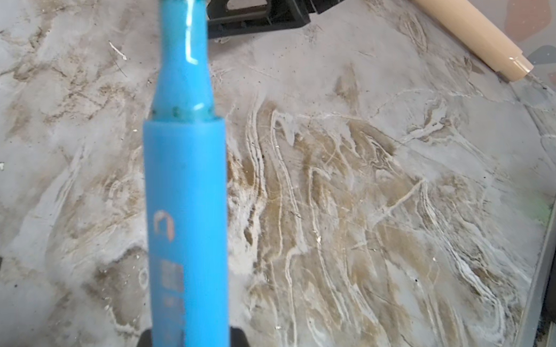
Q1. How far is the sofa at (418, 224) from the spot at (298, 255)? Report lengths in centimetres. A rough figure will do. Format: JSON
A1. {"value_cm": null}

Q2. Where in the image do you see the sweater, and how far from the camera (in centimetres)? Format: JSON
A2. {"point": null, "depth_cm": null}

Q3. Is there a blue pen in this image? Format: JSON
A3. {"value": true}

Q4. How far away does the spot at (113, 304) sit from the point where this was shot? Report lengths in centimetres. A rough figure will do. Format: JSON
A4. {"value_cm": 16}

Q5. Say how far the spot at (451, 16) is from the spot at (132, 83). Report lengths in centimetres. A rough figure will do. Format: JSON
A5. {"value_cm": 41}

